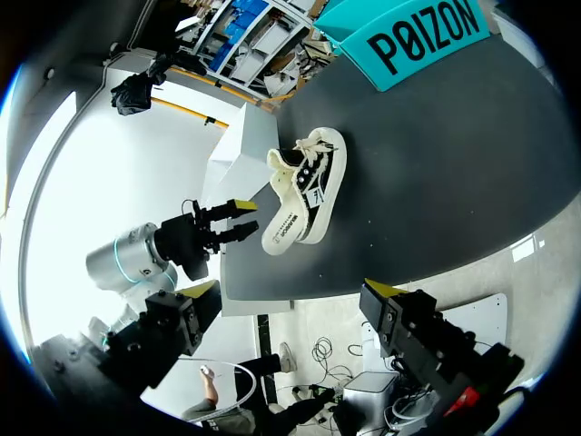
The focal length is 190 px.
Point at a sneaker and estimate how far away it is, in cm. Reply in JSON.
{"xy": [307, 177], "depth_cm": 33.5}
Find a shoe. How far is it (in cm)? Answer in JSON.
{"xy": [287, 359], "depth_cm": 124.3}
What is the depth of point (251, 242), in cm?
61.3
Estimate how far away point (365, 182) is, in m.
0.334
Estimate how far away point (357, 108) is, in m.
0.378
